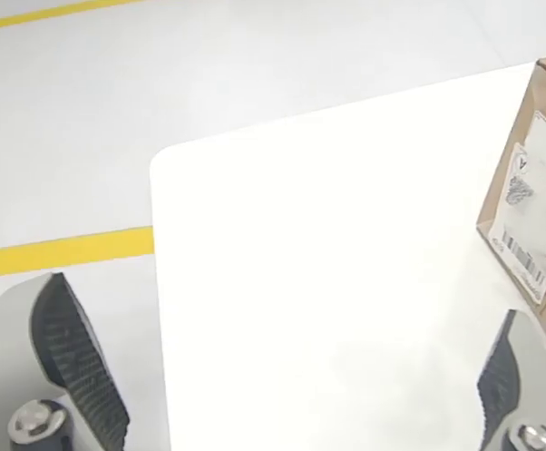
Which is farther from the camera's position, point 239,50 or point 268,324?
point 239,50

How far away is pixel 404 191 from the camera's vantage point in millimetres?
441

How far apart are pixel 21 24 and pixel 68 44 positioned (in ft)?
1.287

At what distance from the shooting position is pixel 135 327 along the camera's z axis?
41.90 inches

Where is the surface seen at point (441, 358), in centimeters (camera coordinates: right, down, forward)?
(13.2, 10.3, 32.2)

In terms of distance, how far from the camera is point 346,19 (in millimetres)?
1889

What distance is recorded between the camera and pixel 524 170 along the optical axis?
30.6 centimetres

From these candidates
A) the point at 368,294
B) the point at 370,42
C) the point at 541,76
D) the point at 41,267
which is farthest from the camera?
the point at 370,42

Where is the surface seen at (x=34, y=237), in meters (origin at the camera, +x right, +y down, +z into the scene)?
(-0.689, 0.036, 1.297)

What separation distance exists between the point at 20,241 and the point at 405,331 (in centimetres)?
126.9

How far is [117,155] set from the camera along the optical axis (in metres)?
1.511

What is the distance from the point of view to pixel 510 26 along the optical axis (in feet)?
5.649

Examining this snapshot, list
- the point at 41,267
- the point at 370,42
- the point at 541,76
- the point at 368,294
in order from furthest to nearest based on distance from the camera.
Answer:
the point at 370,42 > the point at 41,267 > the point at 368,294 > the point at 541,76

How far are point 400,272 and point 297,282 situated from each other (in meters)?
0.093

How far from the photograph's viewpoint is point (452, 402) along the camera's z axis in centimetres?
29.9

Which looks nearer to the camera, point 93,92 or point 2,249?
point 2,249

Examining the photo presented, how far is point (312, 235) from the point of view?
42.0 cm

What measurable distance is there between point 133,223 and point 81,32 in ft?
4.062

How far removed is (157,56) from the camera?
1.871 metres

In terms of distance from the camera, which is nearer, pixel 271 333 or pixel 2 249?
pixel 271 333

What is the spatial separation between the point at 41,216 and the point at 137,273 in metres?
0.413

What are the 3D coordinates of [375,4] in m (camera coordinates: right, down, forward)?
(0.439, -0.932, 1.941)

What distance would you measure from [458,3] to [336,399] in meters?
2.012
